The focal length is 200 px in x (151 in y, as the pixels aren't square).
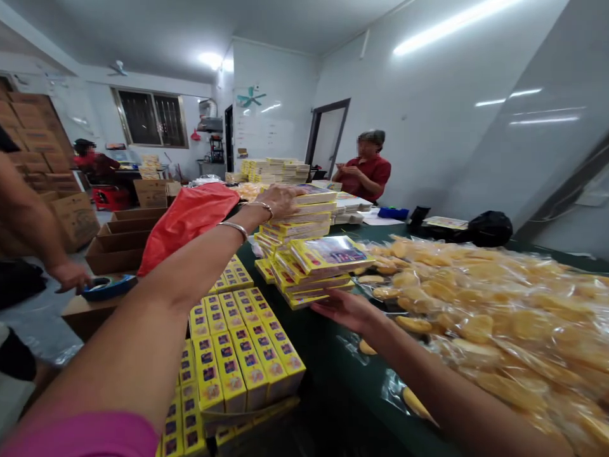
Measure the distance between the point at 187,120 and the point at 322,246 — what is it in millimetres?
5094

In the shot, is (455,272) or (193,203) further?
(193,203)

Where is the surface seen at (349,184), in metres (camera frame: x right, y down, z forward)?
(0.353, -0.487, 1.757)

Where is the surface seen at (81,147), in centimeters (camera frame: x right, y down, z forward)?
(-268.8, -131.1, 191.6)

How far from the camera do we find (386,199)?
2.001 metres

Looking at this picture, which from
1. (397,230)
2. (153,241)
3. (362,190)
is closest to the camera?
(153,241)

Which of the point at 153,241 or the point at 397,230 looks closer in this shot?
the point at 153,241

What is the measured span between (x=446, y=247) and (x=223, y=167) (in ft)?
12.611

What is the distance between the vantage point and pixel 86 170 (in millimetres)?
2101

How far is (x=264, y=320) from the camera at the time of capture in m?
0.350

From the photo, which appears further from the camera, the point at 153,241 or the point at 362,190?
the point at 362,190

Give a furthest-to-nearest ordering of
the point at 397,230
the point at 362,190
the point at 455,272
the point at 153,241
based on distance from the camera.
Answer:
the point at 362,190
the point at 397,230
the point at 153,241
the point at 455,272

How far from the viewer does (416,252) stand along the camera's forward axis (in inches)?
25.97

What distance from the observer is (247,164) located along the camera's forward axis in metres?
1.721

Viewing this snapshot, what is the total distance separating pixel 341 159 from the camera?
3007mm

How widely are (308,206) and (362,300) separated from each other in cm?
24.9

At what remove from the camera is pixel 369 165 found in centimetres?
171.2

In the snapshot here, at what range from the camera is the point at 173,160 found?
13.844ft

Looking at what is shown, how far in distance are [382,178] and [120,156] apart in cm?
474.5

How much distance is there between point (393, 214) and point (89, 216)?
279.3 cm

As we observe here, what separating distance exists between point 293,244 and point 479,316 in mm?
352

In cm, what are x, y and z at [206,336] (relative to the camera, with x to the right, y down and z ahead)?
(-15.8, 23.2, 29.7)

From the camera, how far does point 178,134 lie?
393.4cm
